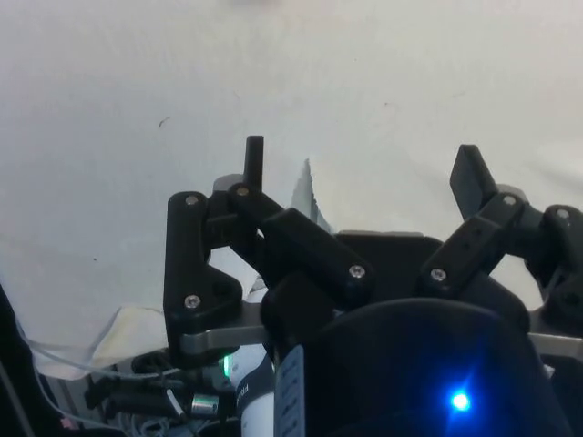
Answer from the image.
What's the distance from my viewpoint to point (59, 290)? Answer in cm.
Around 69.9cm.
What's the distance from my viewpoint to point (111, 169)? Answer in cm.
Around 58.9cm.
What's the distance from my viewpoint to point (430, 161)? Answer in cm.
Around 61.5cm.
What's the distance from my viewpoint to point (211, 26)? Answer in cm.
Around 49.9cm.
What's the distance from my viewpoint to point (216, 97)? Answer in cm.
Around 54.5cm.
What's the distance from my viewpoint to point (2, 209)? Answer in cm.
Around 61.2cm.
